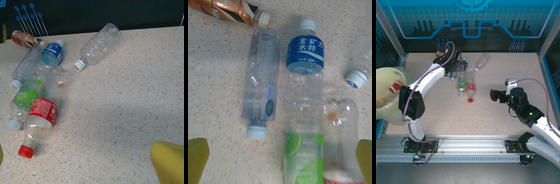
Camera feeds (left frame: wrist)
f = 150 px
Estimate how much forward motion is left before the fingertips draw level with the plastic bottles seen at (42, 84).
30.9 centimetres

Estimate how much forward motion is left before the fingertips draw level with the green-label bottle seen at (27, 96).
26.2 centimetres

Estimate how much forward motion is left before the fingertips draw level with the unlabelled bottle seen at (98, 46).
37.8 centimetres

